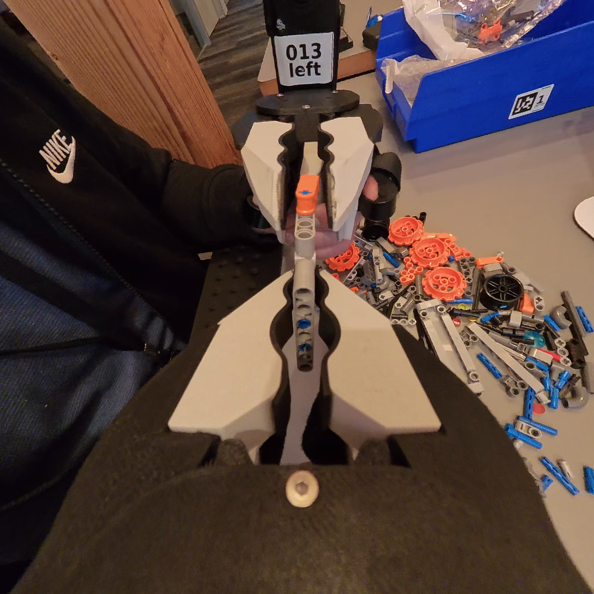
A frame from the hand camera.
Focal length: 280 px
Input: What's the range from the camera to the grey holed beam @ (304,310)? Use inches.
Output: 4.3 inches.
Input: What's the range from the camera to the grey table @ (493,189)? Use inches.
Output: 12.8 inches.
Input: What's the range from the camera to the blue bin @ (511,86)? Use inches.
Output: 12.5 inches.
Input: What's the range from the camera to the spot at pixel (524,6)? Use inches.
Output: 14.6 inches.
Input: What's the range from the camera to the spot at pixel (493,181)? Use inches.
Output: 13.0 inches.
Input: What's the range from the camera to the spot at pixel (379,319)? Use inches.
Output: 3.8 inches.
